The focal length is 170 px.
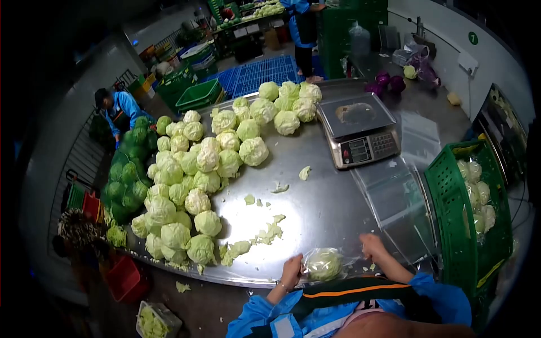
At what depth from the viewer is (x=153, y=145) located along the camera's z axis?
118.1 centimetres

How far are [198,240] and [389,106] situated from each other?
126.6 cm

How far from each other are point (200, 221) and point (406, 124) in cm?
114.9

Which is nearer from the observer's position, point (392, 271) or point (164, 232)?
point (392, 271)

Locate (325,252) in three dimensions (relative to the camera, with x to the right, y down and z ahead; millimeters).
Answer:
(158, 287, 492)

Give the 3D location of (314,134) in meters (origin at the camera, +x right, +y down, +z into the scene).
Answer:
(0.199, -0.155, 0.892)

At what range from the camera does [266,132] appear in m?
1.03

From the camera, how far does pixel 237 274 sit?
59.8 centimetres

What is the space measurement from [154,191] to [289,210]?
2.081ft

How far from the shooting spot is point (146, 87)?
207.26 inches

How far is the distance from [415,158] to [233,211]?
92.3 cm

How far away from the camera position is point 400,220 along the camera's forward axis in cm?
55.4

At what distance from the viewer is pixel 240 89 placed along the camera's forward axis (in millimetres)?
2870

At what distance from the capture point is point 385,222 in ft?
1.86

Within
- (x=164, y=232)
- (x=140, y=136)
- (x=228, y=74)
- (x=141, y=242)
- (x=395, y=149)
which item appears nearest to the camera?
(x=164, y=232)

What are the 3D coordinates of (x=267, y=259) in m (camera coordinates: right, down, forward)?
(-0.036, 0.380, 0.611)

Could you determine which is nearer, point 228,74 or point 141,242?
point 141,242

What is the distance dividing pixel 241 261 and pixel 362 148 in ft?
2.32

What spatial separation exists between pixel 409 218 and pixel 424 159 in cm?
31.9

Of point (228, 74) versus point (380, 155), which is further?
point (228, 74)

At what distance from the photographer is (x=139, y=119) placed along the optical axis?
1.14 metres

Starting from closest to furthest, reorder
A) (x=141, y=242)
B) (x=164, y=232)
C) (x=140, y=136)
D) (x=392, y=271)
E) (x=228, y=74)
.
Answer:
(x=392, y=271)
(x=164, y=232)
(x=141, y=242)
(x=140, y=136)
(x=228, y=74)

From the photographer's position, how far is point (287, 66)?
297.7 centimetres
